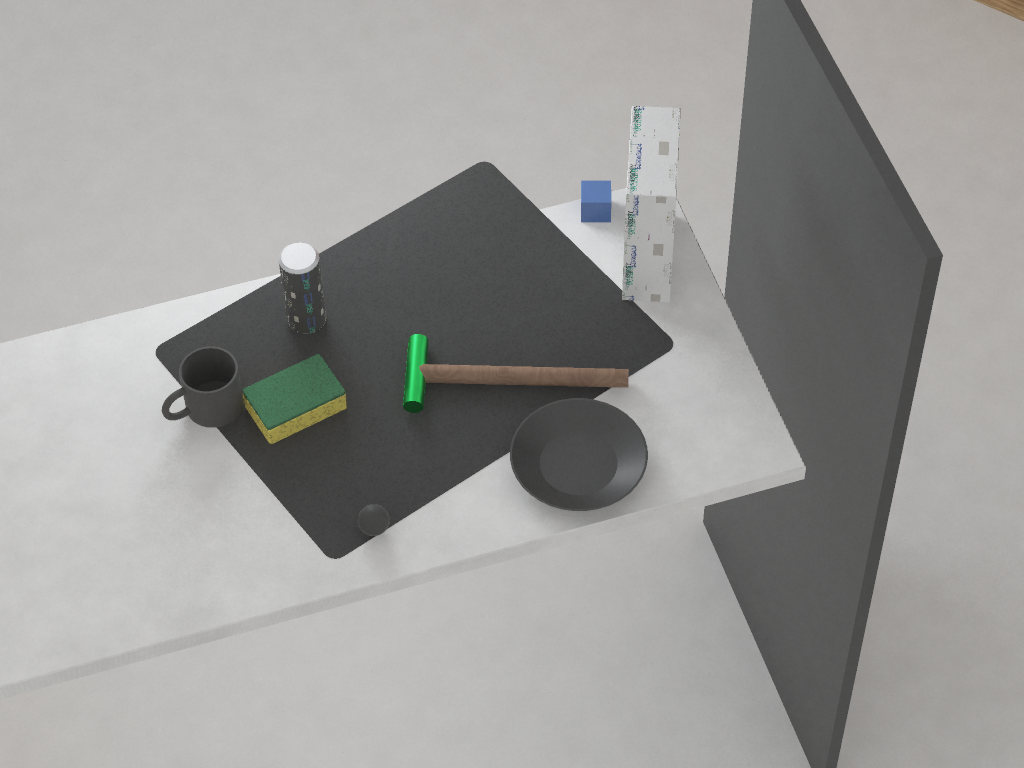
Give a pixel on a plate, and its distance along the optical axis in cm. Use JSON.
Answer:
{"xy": [578, 454], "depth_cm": 304.1}

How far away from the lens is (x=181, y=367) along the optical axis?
304.4cm

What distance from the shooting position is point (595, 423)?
3064 mm

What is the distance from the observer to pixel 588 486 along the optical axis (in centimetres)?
301.1

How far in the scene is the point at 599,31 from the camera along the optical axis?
15.862 feet

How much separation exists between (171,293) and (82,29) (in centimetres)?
74.1

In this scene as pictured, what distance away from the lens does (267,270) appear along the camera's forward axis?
4.465m

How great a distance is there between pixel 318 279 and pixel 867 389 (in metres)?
0.729

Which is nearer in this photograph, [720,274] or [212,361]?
[212,361]

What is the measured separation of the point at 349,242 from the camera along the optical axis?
3265 mm

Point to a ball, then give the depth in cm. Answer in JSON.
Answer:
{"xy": [373, 520], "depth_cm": 294.5}

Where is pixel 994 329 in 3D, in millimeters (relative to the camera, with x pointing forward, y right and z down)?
(4359, 889, -100)

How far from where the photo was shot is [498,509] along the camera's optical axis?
299.7 cm

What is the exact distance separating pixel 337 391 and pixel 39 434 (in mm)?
393

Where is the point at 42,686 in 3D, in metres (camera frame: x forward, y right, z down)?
(2.878, -0.571, 0.368)

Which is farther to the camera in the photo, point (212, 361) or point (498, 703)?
point (498, 703)

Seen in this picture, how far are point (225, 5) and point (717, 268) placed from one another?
1.213m

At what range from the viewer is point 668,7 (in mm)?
4874

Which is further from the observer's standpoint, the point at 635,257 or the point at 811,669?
the point at 811,669
